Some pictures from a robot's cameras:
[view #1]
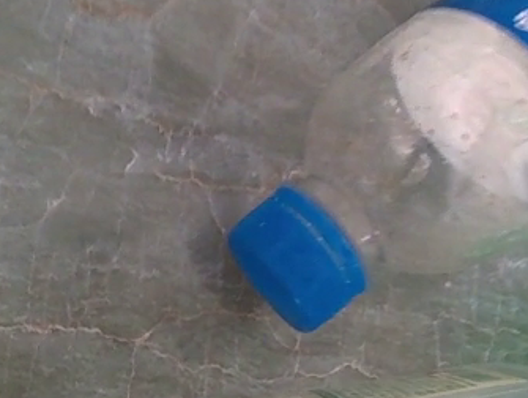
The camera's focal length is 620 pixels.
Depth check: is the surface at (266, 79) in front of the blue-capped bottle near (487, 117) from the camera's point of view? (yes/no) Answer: No
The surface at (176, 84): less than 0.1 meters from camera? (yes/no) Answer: No
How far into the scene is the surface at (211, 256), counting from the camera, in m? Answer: 0.163
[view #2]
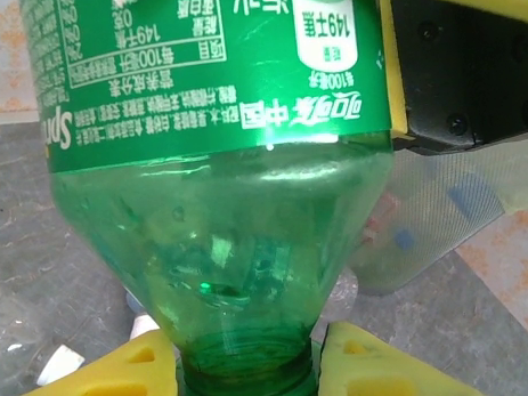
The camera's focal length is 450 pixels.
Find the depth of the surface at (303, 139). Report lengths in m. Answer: 0.058
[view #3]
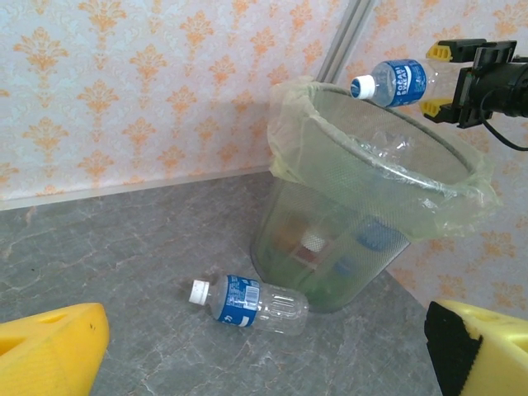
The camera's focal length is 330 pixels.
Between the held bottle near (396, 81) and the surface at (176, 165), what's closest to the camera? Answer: held bottle near (396, 81)
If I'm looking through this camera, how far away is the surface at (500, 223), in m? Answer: 0.561
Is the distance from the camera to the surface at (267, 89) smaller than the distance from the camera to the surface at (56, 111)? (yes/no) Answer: No
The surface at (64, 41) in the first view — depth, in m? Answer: 0.158
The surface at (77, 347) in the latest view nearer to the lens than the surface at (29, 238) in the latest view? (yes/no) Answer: Yes
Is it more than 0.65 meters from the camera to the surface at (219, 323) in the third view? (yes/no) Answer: No
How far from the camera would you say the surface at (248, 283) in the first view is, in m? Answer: 0.165
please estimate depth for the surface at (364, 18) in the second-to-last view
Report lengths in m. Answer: 0.065
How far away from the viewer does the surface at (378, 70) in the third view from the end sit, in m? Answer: 0.139
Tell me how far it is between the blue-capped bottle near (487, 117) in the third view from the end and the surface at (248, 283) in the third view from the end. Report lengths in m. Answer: 0.073
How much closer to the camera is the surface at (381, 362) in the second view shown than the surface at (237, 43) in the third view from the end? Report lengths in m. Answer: 0.096
